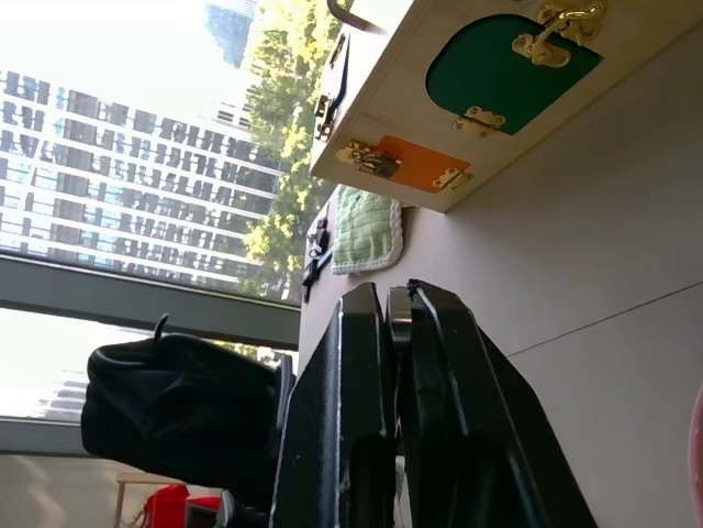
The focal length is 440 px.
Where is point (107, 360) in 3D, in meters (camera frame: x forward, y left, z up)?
(0.770, 0.424, -0.166)

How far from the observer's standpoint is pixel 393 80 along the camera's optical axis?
23.1 cm

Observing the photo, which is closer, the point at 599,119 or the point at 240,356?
the point at 599,119

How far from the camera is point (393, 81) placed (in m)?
0.232

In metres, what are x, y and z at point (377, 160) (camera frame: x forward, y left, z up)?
(0.303, -0.021, 0.074)

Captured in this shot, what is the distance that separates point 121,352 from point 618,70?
828mm

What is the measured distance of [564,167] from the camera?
266 mm

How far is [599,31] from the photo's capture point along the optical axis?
0.199 metres

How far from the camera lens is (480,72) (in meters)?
0.220

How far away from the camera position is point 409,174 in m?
0.318

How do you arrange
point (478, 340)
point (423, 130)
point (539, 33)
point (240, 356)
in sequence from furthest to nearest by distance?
1. point (240, 356)
2. point (423, 130)
3. point (539, 33)
4. point (478, 340)

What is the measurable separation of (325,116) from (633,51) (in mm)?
181

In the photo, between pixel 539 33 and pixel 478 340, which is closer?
pixel 478 340

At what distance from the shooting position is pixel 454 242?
14.29 inches

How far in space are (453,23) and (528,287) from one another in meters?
0.161

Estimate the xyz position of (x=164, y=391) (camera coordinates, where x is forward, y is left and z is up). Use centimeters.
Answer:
(76.3, 31.9, -21.7)

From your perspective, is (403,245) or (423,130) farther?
(403,245)

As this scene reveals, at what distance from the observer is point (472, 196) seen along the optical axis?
0.345 meters

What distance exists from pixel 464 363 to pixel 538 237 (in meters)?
0.237

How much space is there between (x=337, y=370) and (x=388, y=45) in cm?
19.4

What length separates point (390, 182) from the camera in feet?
1.082

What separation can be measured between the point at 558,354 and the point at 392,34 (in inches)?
7.55

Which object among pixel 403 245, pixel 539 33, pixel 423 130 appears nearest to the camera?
pixel 539 33
